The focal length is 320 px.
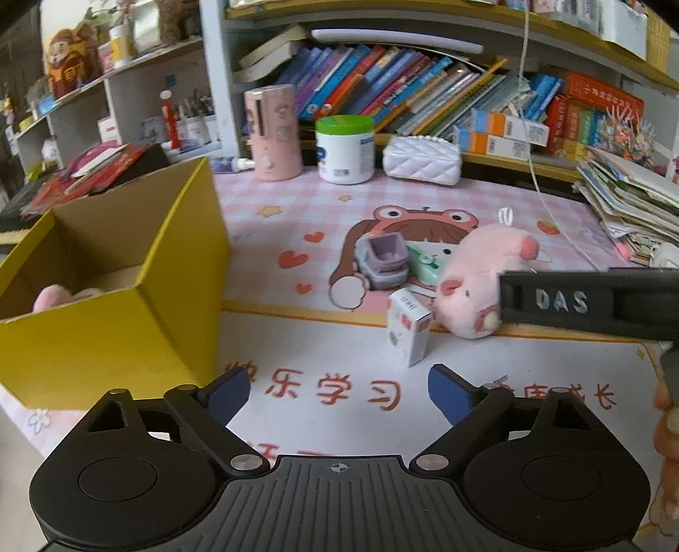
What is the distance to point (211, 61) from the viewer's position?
437 millimetres

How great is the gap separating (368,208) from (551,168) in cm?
38.3

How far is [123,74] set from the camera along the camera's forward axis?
56.2cm

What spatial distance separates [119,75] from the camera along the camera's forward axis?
548 mm

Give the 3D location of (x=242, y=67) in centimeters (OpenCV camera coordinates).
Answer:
(-19.6, -44.9, 49.3)

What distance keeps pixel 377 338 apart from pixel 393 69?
51.0cm

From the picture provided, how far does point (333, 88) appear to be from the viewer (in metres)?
0.526

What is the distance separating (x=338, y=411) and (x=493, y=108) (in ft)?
1.917

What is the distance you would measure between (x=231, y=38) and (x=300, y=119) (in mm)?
240

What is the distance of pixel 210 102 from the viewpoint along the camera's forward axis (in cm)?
67.3

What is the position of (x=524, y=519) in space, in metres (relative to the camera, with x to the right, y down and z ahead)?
(0.032, 0.040, 0.038)

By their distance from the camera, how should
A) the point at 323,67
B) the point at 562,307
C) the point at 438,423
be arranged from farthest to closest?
the point at 323,67, the point at 438,423, the point at 562,307

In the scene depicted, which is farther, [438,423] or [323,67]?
[323,67]

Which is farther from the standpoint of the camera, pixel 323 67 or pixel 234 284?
pixel 323 67

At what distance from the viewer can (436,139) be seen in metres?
0.526

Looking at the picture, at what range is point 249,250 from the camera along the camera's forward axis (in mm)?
358

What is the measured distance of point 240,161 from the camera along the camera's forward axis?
543 mm

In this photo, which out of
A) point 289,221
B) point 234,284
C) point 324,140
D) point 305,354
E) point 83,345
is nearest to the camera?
point 83,345

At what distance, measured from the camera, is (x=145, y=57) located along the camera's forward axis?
1.585 feet

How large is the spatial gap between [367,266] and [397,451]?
0.167 metres

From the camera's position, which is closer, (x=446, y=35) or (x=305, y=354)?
(x=305, y=354)

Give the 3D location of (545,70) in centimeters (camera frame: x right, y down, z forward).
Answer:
(44.0, -48.0, 44.7)

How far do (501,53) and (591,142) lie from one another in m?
0.284
